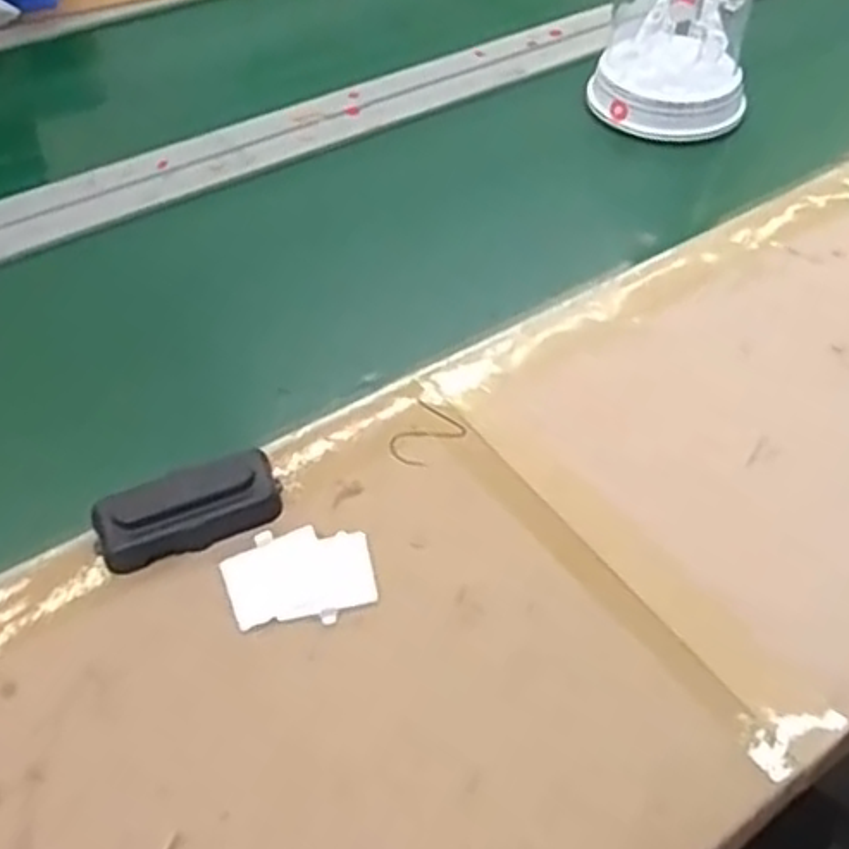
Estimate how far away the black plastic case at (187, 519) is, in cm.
57.8
